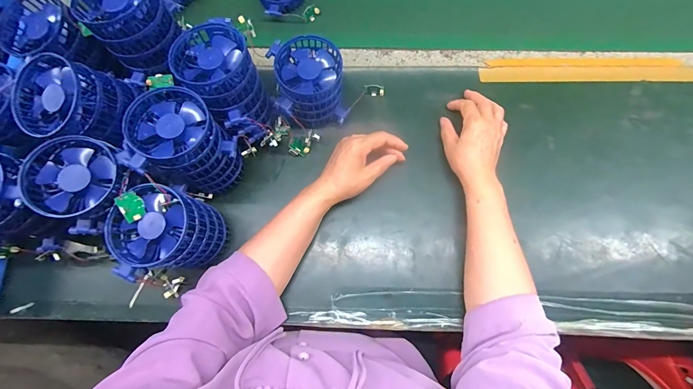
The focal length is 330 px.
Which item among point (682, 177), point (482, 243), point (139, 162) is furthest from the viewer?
point (682, 177)

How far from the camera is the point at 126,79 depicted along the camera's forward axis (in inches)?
17.05

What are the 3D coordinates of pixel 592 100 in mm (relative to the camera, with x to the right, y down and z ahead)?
(378, -145, 511)

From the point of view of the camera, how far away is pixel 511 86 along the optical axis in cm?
53.0

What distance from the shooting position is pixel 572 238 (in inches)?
18.77

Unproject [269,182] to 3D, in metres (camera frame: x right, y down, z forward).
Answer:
(-0.118, -0.018, 0.506)

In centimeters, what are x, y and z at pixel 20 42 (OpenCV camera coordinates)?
(-44.2, -20.7, 45.2)

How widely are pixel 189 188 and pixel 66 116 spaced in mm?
145

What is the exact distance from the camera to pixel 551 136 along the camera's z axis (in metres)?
0.510

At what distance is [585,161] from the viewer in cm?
49.9

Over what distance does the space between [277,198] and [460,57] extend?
1.222 feet

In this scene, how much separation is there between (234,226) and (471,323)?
352mm

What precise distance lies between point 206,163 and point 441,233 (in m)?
0.335

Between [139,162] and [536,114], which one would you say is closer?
[139,162]

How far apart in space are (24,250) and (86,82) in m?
0.252

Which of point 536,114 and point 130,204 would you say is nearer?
point 130,204

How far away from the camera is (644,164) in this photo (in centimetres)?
49.0

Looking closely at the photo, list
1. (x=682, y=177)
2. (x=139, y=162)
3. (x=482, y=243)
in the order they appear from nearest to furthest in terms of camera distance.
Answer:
(x=139, y=162), (x=482, y=243), (x=682, y=177)

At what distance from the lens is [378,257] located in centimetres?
47.5

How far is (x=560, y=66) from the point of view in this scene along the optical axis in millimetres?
527

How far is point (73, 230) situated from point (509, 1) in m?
0.877

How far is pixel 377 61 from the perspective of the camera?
54.5 centimetres
